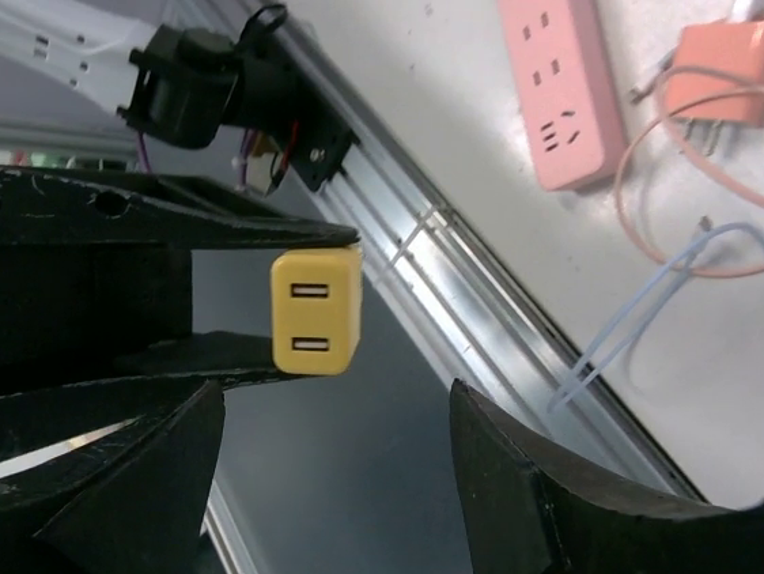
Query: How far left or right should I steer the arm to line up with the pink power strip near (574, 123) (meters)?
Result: The left/right displacement of the pink power strip near (574, 123) relative to the tool tip is 0.127 meters right.
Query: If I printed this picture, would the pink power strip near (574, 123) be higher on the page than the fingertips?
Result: Yes.
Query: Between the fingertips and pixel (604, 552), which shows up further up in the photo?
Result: The fingertips are further up in the photo.
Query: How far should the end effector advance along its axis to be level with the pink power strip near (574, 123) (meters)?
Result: Measured along the approach axis, the fingertips are short of the pink power strip near (574, 123) by 0.194 meters.
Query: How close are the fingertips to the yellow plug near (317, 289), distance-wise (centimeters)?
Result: The yellow plug near (317, 289) lies roughly 3.8 centimeters from the fingertips.
